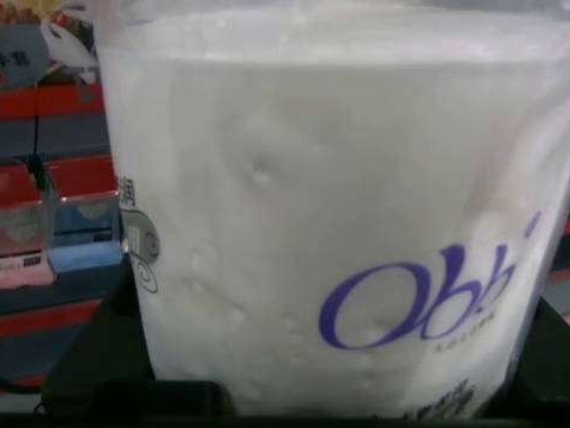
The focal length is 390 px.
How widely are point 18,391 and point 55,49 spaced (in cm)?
100.6

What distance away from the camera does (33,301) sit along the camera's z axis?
662 mm

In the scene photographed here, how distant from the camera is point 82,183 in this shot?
1.110ft

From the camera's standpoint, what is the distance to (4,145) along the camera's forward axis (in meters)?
0.323

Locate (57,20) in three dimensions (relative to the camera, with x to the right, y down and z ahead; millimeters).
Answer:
(-160, -136, 270)

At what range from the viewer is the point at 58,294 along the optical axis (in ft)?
2.209

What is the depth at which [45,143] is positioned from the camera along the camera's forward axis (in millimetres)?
329

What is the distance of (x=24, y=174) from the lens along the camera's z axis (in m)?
0.324

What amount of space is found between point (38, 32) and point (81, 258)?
1.616 feet

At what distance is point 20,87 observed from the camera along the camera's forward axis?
30.8cm

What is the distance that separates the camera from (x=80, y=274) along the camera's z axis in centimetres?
68.9

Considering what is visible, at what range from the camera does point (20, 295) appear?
66.0 centimetres

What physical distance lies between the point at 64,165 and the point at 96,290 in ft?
1.404

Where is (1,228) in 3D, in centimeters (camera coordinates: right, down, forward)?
(-49.9, 2.6, 67.3)

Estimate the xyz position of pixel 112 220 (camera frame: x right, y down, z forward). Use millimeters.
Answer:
(-313, 12, 696)
